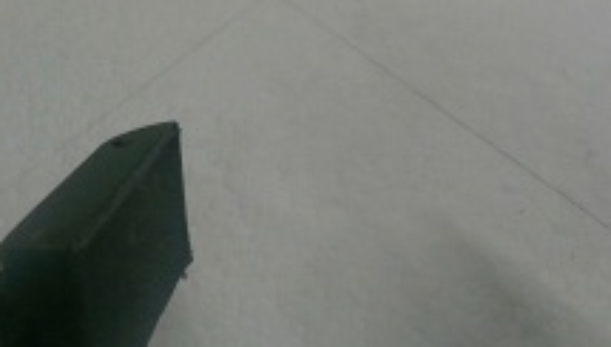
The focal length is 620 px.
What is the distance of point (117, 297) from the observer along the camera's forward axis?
0.248ft

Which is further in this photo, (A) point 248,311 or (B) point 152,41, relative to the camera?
(B) point 152,41

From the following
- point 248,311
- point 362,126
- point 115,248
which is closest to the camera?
point 115,248

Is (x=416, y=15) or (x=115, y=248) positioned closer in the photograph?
(x=115, y=248)

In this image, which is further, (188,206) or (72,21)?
(72,21)

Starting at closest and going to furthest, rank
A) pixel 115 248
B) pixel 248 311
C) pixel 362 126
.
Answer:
pixel 115 248 → pixel 248 311 → pixel 362 126

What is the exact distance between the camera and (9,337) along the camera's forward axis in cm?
6.7

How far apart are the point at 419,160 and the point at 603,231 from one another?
0.044 metres

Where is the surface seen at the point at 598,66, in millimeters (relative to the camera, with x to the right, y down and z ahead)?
(78, -28, 157)

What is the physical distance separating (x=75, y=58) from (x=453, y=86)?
97 millimetres

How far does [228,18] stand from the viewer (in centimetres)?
16.6

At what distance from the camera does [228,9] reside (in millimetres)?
168

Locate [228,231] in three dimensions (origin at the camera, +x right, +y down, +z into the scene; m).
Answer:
(-0.016, 0.012, 0.138)

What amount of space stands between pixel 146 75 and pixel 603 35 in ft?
0.403

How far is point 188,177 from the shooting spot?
14.4 centimetres

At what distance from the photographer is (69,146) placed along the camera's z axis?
149 mm

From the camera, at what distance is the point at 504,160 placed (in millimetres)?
145

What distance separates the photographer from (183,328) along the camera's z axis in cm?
12.9

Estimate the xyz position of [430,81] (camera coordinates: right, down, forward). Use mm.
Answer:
(32, -24, 155)

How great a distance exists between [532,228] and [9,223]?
11.5 centimetres

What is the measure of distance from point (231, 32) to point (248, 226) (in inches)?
2.19

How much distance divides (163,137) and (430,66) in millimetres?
89

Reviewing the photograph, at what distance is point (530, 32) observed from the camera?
0.163 m
